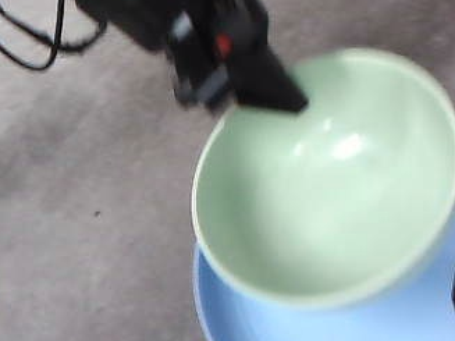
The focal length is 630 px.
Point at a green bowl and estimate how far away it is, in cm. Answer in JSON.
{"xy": [320, 203], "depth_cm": 34.2}
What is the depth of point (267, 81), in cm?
31.9
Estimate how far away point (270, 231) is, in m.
0.339
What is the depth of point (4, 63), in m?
0.600
